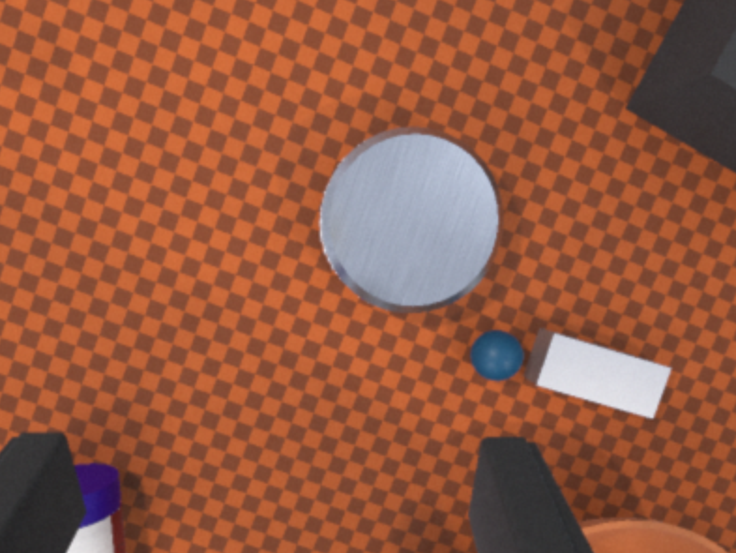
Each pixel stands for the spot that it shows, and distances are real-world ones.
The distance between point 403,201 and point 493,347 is 85 mm.
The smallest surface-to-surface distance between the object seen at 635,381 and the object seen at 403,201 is 50 mm.
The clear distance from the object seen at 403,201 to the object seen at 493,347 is 26 mm.
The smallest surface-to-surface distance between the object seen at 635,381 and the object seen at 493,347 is 10 mm.
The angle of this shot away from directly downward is 7°.
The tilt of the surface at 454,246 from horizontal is 0°.
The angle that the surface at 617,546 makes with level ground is 47°.
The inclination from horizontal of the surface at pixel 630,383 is 0°.
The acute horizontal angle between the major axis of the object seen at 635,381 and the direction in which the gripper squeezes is 16°.
